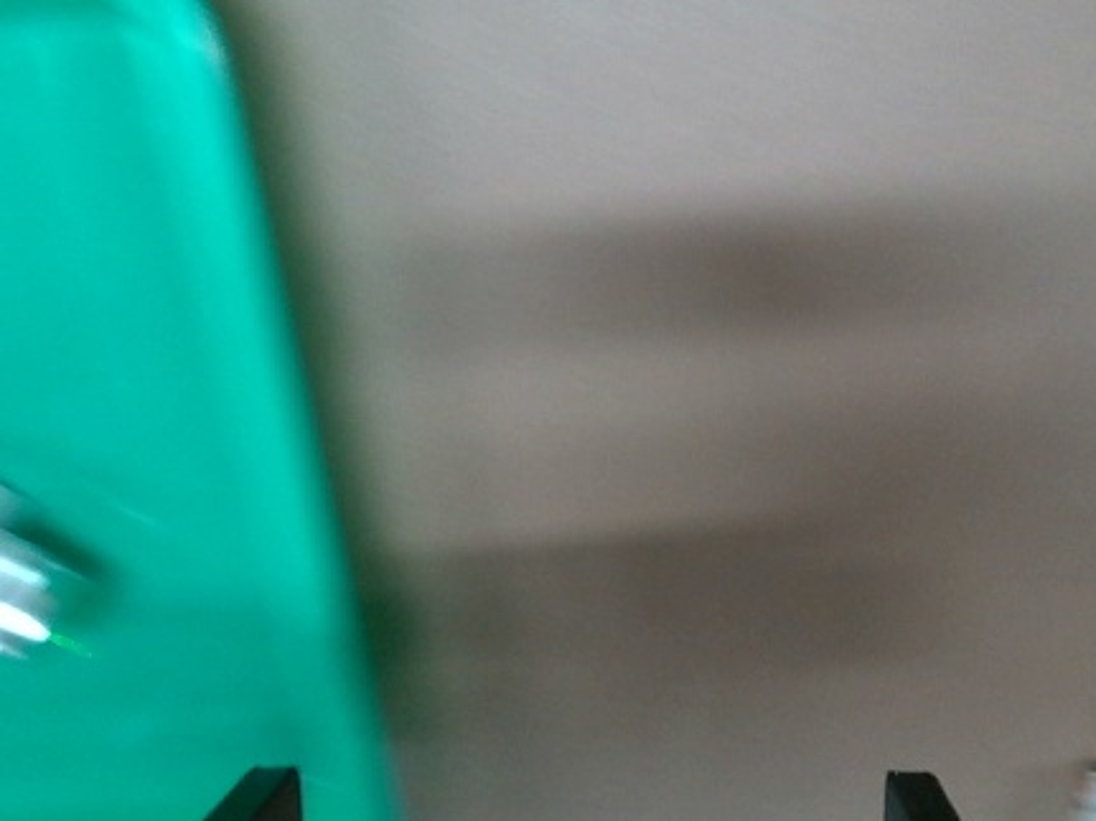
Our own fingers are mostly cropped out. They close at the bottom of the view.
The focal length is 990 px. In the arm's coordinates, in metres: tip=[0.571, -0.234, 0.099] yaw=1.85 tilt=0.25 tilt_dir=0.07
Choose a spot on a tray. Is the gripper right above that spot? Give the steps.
Tray: at (64, 260)
Where the gripper would land: (640, 515)
Error right in the image ≈ -0.146 m
Error up in the image ≈ 0.073 m
Image right, in the arm's axes = (cos(yaw), sin(yaw)) = (cos(1.85), sin(1.85)) = (-0.276, 0.961)
Image up, in the arm's axes = (-sin(yaw), cos(yaw)) = (-0.961, -0.276)
Move = error right × image right + error up × image up = -0.146 × (-0.276, 0.961) + 0.073 × (-0.961, -0.276) = (-0.030, -0.160) m
Target = tip + move = (0.571, -0.234) + (-0.030, -0.160) = (0.541, -0.394) m
Distance to move = √((-0.030)² + (-0.160)²) = 0.163 m
Lined up (within 0.02 m)? 0.163 ≥ 0.02, so no
